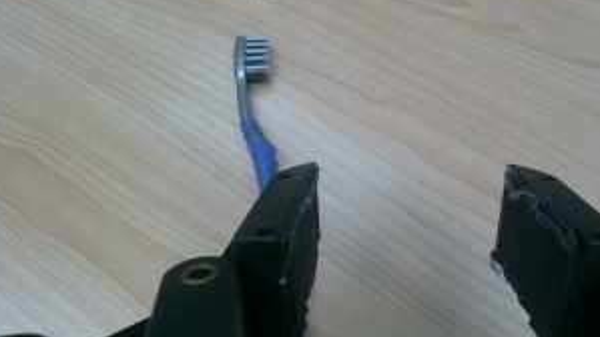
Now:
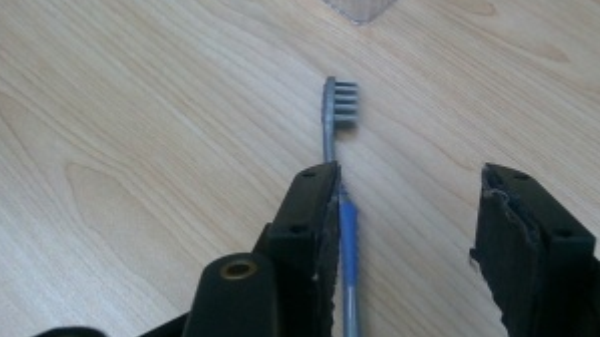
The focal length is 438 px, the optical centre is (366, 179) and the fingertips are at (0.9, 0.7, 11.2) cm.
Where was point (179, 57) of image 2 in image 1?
[91, 38]
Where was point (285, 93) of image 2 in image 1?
[200, 58]
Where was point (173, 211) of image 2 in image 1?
[88, 174]
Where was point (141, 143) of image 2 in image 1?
[54, 117]
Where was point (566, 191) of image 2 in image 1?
[480, 113]
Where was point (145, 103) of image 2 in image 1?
[58, 81]
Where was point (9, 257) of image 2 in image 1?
out of view
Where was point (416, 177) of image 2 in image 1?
[333, 117]
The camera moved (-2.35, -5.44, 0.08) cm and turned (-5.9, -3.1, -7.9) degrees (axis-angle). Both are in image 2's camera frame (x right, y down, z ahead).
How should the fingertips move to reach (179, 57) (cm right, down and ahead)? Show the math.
In image 1: (91, 38)
Lens distortion: small
With the camera's turn undone = (91, 38) rotated by (5.9, 3.1, 7.9) degrees = (137, -44)
Shift in y = -44 - 57 = -101 px
Pixels from centre = -44 - 179 = -223 px
Depth = (focal length × move down - pixels from centre × move ahead) / shift = (438 × (-5.44) - (-223) × 0.08) / (-101) = (-2382.72 - (-17.84)) / (-101) = -2364.88 / (-101) = 23.4 cm
Right of the camera = (x - centre x) × depth / focal length = (179 - 366) × 23.4 / 438 = -10.0 cm
Down from the camera = (y - centre y) × depth / focal length = (57 - 179) × 23.4 / 438 = -6.5 cm
From the fingertips = (right, down, depth) - fingertips = (-10.0, -6.5, 23.4) - (0.9, 0.7, 11.2) = (-10.9, -7.2, 12.2) cm
If I closed now, would that point be between the fingertips? no
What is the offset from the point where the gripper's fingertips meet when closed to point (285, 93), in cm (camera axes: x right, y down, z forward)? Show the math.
In image 1: (200, 58)
Lens distortion: small
With the camera's turn undone = (200, 58) rotated by (5.9, 3.1, 7.9) degrees = (242, -10)
Shift in y = -10 - 93 = -103 px
Pixels from centre = -10 - 179 = -189 px
Depth = (focal length × move down - pixels from centre × move ahead) / shift = (438 × (-5.44) - (-189) × 0.08) / (-103) = (-2382.72 - (-15.12)) / (-103) = -2367.6 / (-103) = 23.0 cm
Right of the camera = (x - centre x) × depth / focal length = (285 - 366) × 23.0 / 438 = -4.3 cm
Down from the camera = (y - centre y) × depth / focal length = (93 - 179) × 23.0 / 438 = -4.5 cm
From the fingertips = (right, down, depth) - fingertips = (-4.3, -4.5, 23.0) - (0.9, 0.7, 11.2) = (-5.2, -5.2, 11.8) cm
If I closed now, would that point be between the fingertips? no
